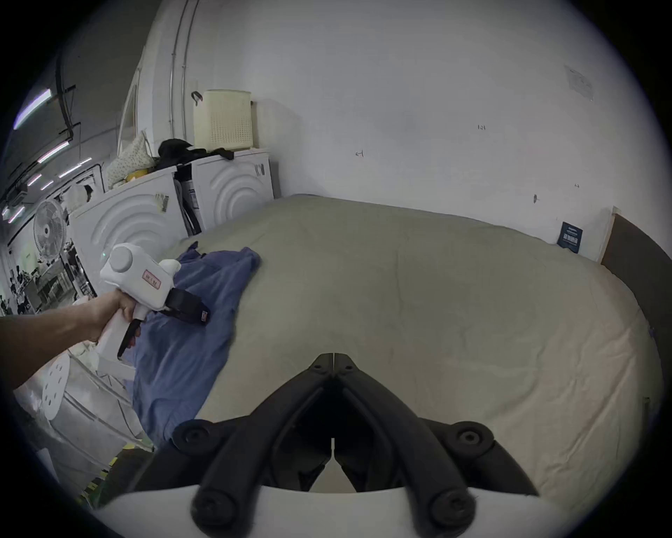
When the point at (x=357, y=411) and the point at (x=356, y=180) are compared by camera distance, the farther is the point at (x=356, y=180).
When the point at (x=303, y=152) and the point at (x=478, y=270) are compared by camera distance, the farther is the point at (x=303, y=152).
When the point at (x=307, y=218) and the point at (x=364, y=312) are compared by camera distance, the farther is the point at (x=307, y=218).
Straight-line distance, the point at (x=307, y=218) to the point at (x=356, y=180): 48.5 cm.
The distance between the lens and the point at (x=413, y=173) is 89.3 cm.
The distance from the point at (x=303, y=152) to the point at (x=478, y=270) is 119.5 cm.
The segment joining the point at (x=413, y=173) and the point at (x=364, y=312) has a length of 87.1 cm.
